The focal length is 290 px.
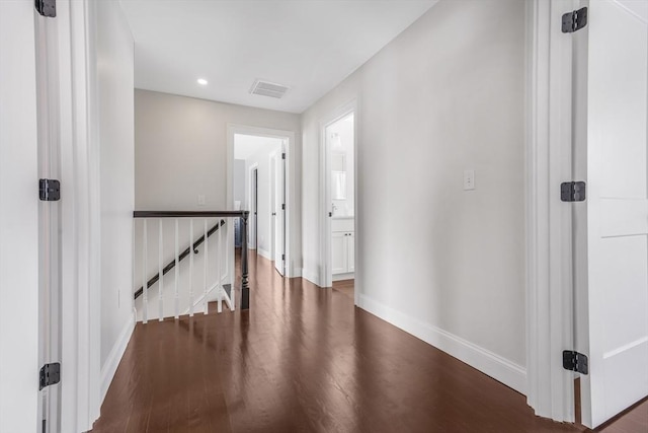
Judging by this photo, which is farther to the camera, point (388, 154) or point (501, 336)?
point (388, 154)

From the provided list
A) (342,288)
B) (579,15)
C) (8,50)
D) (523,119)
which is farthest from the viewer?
(342,288)

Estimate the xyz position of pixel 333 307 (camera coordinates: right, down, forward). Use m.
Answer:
(0.10, 0.93, 2.95)

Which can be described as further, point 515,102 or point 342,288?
point 342,288

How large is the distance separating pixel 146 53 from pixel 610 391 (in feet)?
13.2

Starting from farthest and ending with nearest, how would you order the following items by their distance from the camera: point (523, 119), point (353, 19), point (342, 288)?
point (342, 288) → point (353, 19) → point (523, 119)

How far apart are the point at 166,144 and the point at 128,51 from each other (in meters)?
1.43

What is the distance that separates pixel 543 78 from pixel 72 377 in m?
2.48

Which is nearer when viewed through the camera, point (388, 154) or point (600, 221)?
point (600, 221)

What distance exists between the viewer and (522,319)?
1543 mm

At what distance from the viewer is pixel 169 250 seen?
3.62 m

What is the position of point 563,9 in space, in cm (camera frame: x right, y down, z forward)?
(107, -92, 129)

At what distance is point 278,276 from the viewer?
4496mm

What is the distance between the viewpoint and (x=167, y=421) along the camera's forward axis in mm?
1332

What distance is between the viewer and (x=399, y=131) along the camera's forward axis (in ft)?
7.96

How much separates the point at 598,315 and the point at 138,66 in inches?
159

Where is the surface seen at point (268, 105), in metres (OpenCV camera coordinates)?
(-0.77, -1.54, 4.02)

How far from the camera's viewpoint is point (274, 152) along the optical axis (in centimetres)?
527

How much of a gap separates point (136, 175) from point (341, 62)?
2712 millimetres

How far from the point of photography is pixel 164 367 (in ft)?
5.94

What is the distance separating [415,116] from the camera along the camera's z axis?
2254mm

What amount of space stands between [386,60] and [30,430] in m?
3.09

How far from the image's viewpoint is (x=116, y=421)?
4.38 feet
